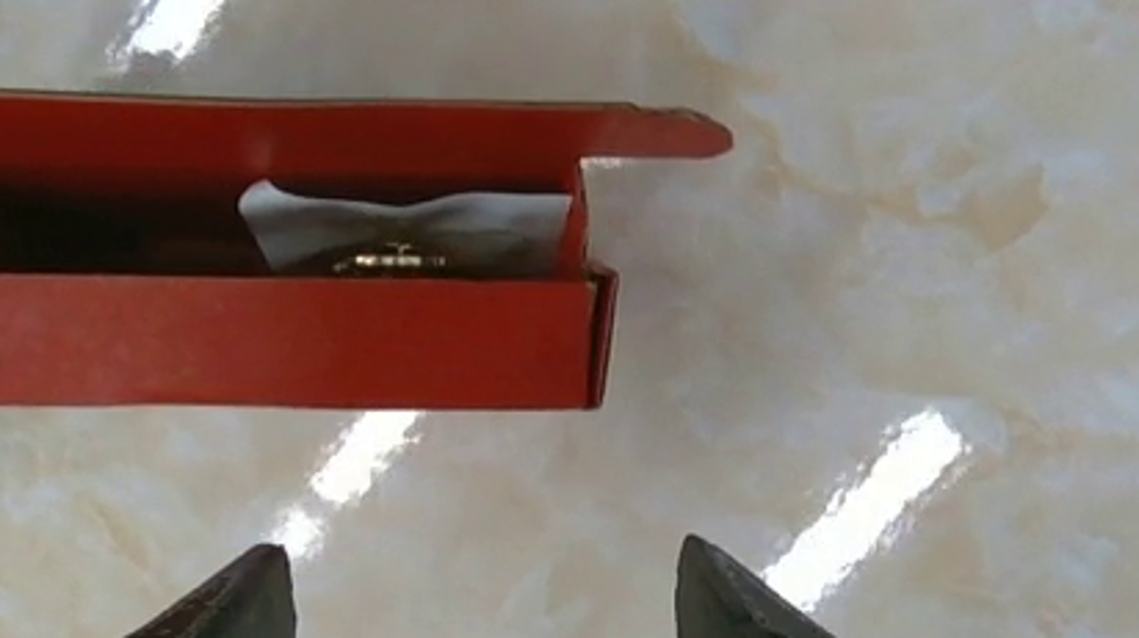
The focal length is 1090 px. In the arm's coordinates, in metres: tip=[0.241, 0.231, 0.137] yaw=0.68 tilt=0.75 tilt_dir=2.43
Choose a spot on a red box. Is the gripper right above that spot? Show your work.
Red box: at (20, 285)
Spot straight below the gripper: (577, 435)
Error right in the picture ≈ -0.081 m
Error up in the picture ≈ 0.038 m
Picture right, in the arm's axes = (cos(yaw), sin(yaw)) = (cos(0.68), sin(0.68)) = (0.778, 0.629)
Picture up, in the arm's axes = (-sin(yaw), cos(yaw)) = (-0.629, 0.778)
Move = error right · picture right + error up · picture up = -0.081 · (0.778, 0.629) + 0.038 · (-0.629, 0.778) = (-0.087, -0.021) m
New position = tip + move = (0.241, 0.231) + (-0.087, -0.021) = (0.154, 0.210) m
Length of the move = √((-0.087)² + (-0.021)²) = 0.089 m
Lined up (within 0.02 m)? 0.089 ≥ 0.02, so no
